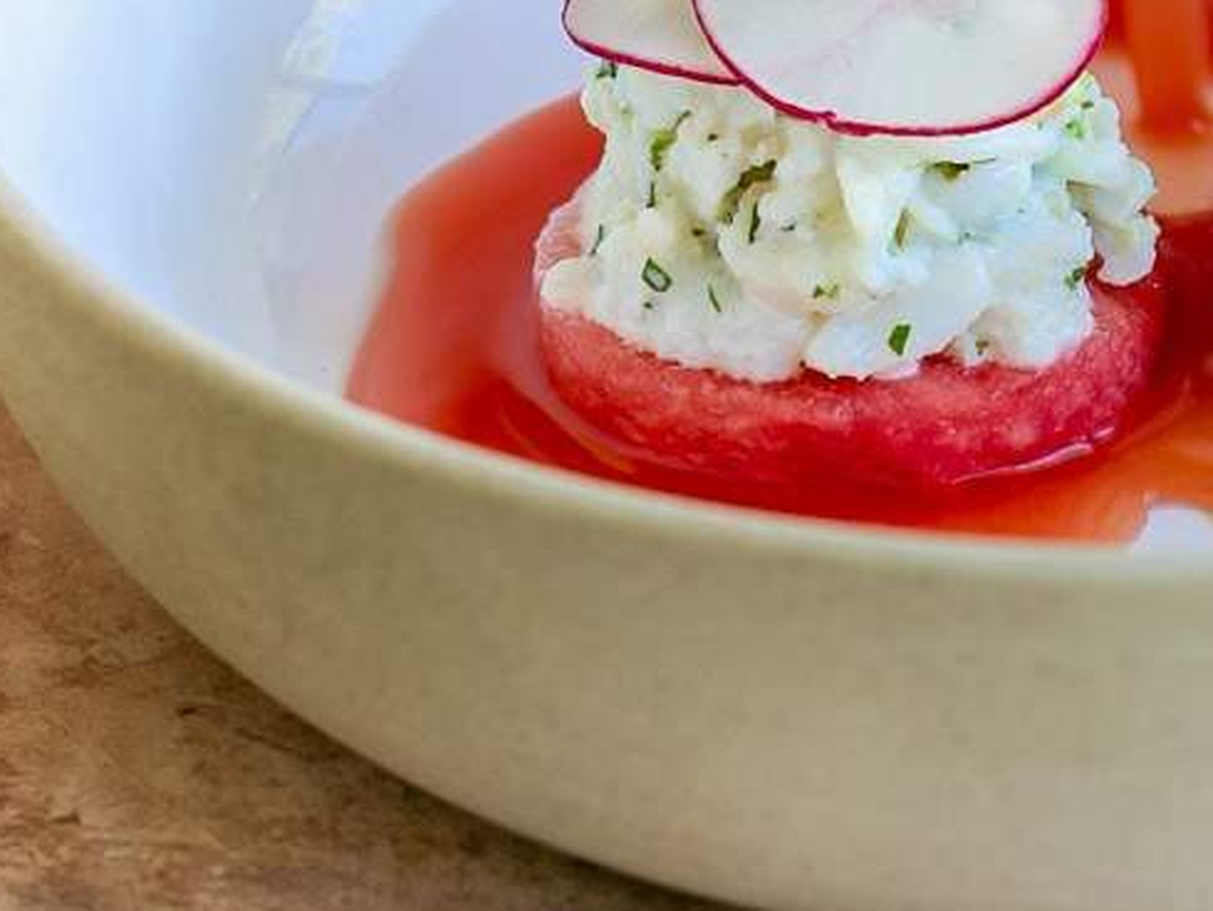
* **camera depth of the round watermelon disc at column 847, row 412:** 61 centimeters
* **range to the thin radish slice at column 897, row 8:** 62 centimeters
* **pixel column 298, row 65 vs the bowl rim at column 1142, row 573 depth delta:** 13 centimeters
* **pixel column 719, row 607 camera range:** 54 centimeters
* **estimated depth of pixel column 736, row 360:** 61 centimeters
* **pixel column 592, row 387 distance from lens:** 62 centimeters
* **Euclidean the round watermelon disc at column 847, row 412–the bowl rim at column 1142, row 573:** 8 centimeters
